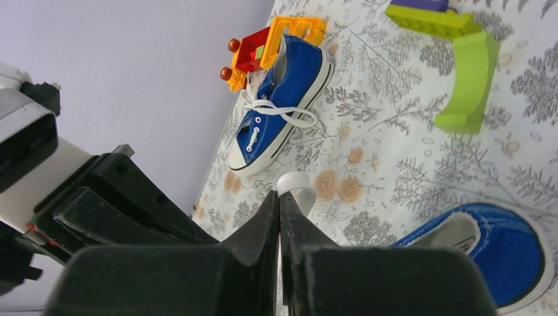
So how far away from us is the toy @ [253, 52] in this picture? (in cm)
about 56.3cm
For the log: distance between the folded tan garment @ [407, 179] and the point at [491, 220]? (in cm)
no folded tan garment in this image
